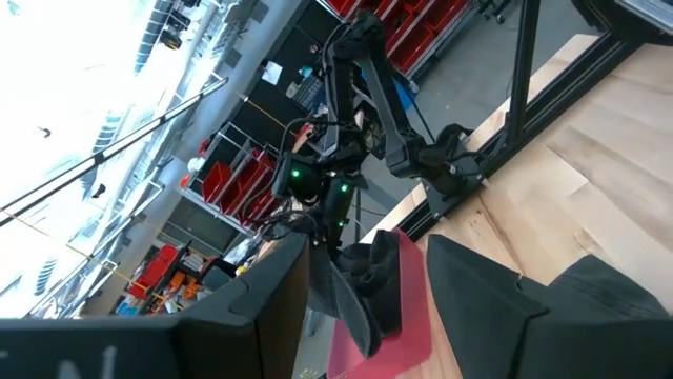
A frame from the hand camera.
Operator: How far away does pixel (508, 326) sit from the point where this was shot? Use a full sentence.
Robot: The image puts pixel (508, 326) at a depth of 0.2 ft.
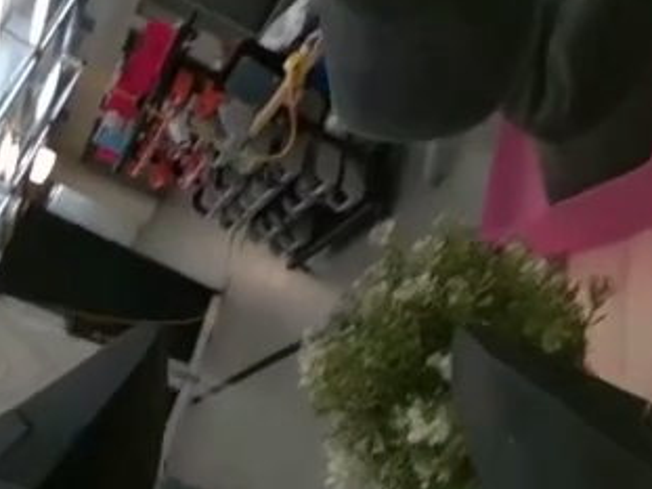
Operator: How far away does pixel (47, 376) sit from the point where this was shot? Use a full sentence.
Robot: The image puts pixel (47, 376) at a depth of 16.1 ft.
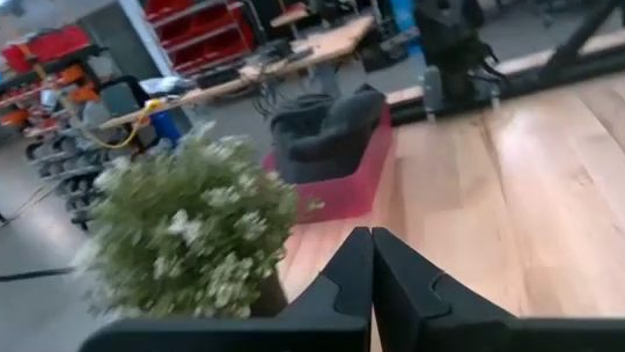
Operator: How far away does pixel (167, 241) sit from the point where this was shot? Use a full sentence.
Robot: The image puts pixel (167, 241) at a depth of 0.9 ft.
